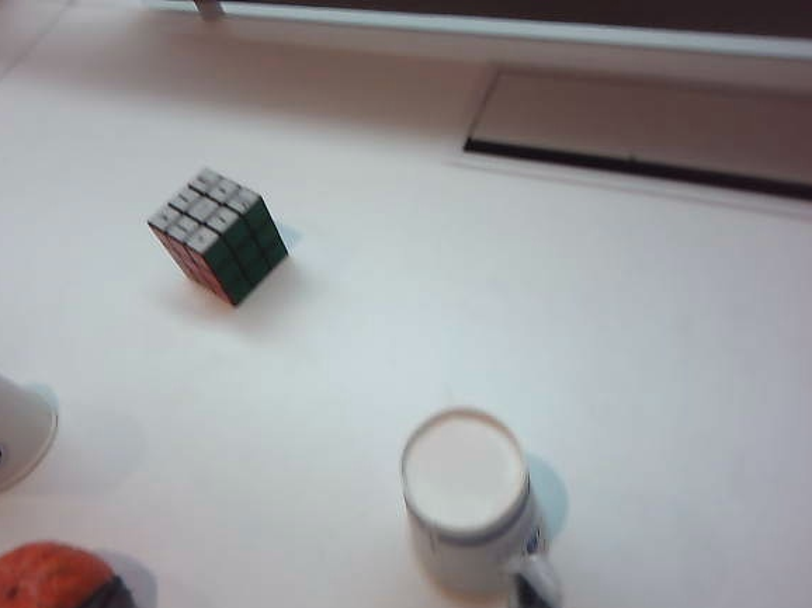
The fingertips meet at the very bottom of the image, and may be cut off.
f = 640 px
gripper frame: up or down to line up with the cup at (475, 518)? Move down.
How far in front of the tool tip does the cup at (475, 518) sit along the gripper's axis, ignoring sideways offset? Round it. Close to 5 in.
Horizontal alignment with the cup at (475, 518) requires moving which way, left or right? Right.
